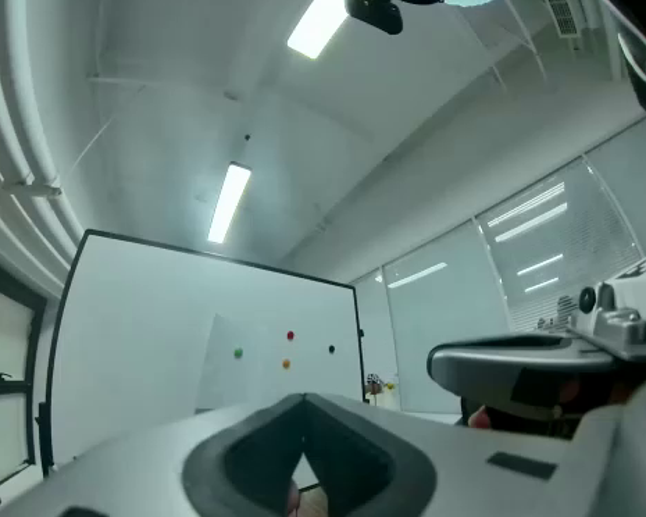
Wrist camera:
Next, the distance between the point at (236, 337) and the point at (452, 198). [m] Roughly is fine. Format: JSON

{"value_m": 2.3}

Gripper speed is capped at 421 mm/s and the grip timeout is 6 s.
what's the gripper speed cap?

421 mm/s

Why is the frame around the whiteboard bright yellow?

The whiteboard's frame is black, not yellow.

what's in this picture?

A tilted wrist-camera view of a room with a black-framed whiteboard, lit ceiling lights, glass panels on the right and grey and black gripper hardware in the foreground.

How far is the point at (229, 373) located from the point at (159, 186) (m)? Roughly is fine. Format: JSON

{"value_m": 2.8}

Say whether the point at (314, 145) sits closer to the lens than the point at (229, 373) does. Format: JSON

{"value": false}

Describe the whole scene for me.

The camera looks up at a white ceiling with rectangular lights and pipes along the left side. A mostly blank whiteboard with a few small coloured round dots stands in the middle, with reflective glass panels to the right. Grey and black device parts fill the bottom and right edges, with bits of fingers visible.

